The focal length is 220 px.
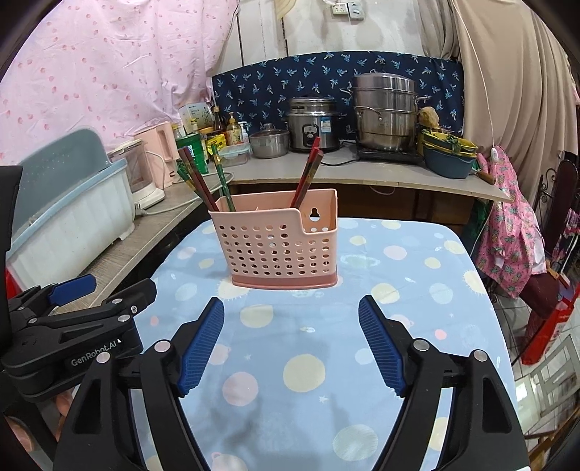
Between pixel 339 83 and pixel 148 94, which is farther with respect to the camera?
pixel 339 83

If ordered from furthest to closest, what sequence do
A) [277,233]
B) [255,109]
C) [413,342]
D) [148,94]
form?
[255,109], [148,94], [277,233], [413,342]

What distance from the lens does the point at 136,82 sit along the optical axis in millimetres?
563

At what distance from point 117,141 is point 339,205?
2.952 ft

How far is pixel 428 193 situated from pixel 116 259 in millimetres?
1000

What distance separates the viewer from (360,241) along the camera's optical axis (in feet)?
1.492

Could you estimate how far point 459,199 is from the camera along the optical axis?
68.6 centimetres

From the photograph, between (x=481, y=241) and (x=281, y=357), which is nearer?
(x=281, y=357)

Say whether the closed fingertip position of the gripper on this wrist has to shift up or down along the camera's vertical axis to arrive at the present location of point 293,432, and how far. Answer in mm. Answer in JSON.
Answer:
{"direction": "down", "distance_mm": 172}

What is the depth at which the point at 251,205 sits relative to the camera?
14.13 inches

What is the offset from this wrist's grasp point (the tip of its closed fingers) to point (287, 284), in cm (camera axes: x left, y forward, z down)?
(0.8, 23.9, 3.1)

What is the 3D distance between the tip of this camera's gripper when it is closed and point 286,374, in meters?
0.173

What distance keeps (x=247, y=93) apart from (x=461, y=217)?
1273 mm

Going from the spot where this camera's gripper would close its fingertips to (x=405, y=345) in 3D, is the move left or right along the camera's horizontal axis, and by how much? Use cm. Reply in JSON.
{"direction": "right", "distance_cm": 4.4}

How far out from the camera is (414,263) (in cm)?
37.9

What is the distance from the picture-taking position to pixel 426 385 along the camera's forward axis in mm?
52

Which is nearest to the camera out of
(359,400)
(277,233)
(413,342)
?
(413,342)

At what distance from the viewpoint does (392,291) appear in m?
0.332

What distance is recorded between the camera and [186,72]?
32.42 inches

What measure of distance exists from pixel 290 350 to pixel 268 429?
11.2 cm

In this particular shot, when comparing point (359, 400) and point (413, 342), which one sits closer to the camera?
point (413, 342)

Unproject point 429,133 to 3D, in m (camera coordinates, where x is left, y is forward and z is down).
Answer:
(-0.535, 0.678, -0.429)

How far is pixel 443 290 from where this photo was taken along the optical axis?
31.2 cm

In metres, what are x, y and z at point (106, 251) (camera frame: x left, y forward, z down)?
(0.459, 0.418, 0.019)

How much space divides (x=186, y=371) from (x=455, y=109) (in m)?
1.306

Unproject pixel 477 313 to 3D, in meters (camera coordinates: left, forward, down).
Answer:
(-0.301, 0.256, 0.114)

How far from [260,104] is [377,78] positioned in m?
0.729
